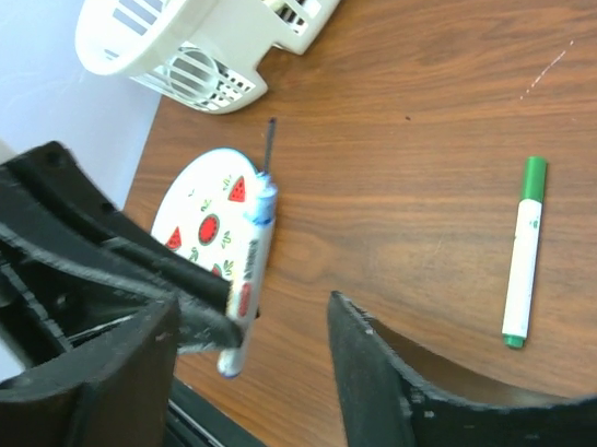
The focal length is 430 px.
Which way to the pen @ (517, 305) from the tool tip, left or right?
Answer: right
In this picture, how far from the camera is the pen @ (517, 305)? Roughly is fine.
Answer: 10 inches
